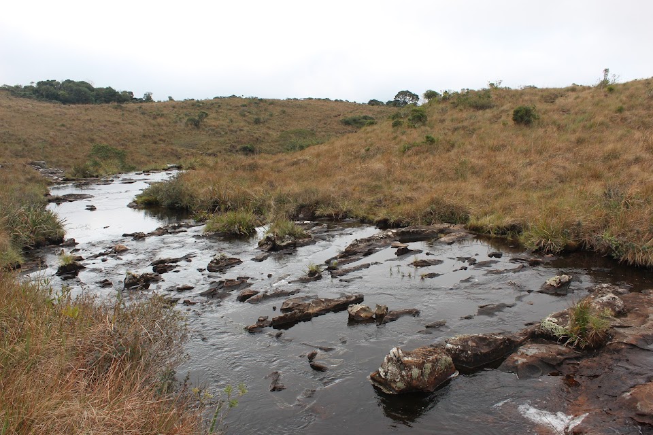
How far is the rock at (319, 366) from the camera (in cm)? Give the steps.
Edges: (309, 362), (327, 369)
Real size: about 30.2 cm
Size in pixels = sqrt((327 - 309)^2 + (369 - 362)^2) = 19 px
Focal length: about 410 px
Distance = focal length * real size / size in pixels = 410 * 30.2 / 19 = 651.7 cm
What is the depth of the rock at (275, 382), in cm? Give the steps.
Edges: (272, 372), (279, 391)
Real size: about 28.9 cm
Size in pixels = sqrt((279 - 272)^2 + (391 - 372)^2) = 20 px
Distance = focal length * real size / size in pixels = 410 * 28.9 / 20 = 592.5 cm
